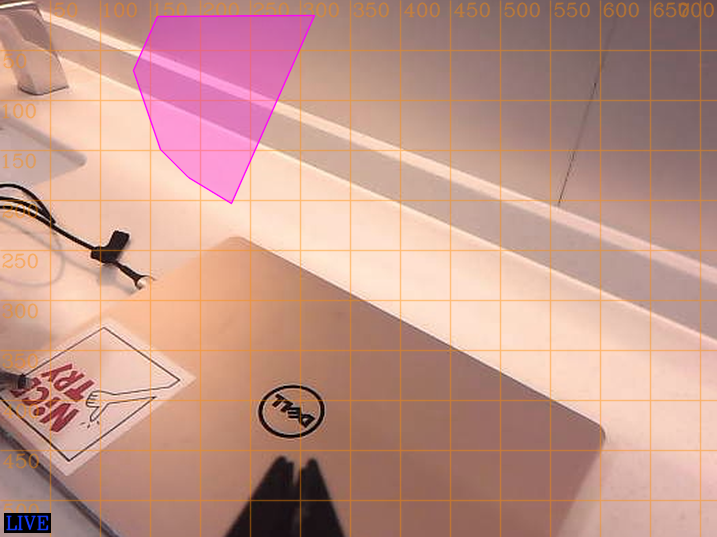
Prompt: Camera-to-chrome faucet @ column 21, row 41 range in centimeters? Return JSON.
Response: {"value_cm": 73.4}

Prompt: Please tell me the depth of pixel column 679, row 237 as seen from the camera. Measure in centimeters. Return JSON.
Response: {"value_cm": 49.1}

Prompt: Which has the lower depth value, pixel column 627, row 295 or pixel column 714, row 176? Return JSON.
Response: {"value": "pixel column 714, row 176"}

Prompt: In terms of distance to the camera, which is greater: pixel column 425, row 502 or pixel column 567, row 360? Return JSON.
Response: {"value": "pixel column 567, row 360"}

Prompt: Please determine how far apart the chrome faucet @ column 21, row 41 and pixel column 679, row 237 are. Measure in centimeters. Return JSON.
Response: {"value_cm": 74.2}

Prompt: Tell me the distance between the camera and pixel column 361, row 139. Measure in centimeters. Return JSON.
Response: {"value_cm": 62.4}

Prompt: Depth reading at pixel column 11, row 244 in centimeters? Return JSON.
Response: {"value_cm": 53.2}

